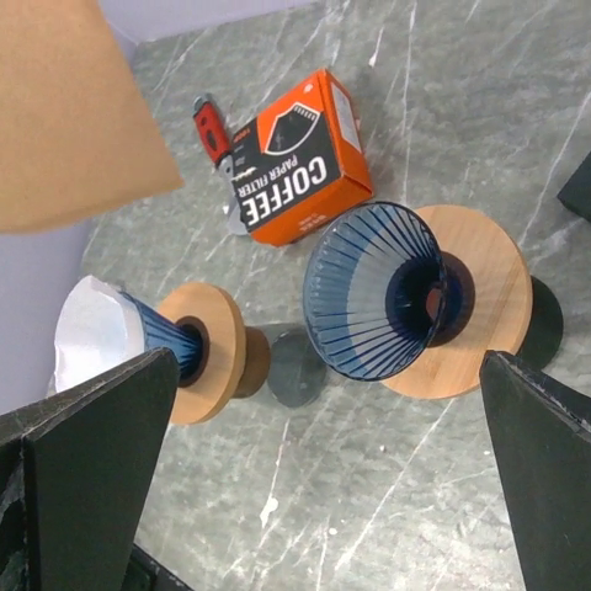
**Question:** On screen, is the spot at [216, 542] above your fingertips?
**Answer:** No.

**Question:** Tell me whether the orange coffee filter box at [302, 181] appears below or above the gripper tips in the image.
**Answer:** In the image, the orange coffee filter box at [302, 181] is above the gripper tips.

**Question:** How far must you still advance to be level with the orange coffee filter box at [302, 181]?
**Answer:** Something like 348 millimetres.

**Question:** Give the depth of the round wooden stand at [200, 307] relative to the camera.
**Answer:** Approximately 451 millimetres.

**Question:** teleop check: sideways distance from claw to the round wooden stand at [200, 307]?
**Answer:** Maybe 121 millimetres left.

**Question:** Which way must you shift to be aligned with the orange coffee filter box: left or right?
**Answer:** left

